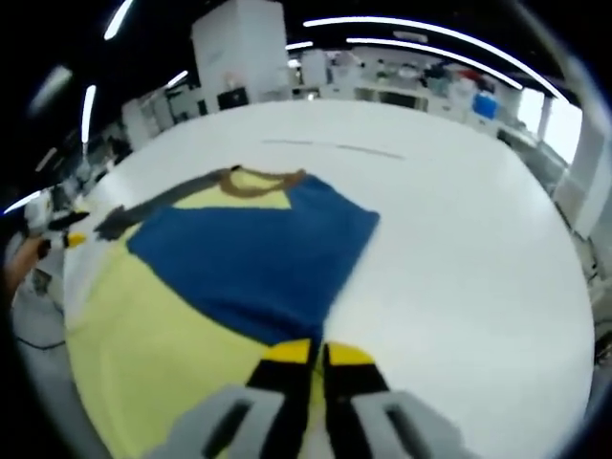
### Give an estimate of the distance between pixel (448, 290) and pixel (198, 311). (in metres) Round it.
0.21

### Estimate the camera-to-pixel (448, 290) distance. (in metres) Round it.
0.14

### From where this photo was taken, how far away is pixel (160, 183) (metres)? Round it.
0.34

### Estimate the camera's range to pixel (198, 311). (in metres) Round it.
0.14

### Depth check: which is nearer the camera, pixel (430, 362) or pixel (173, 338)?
pixel (430, 362)

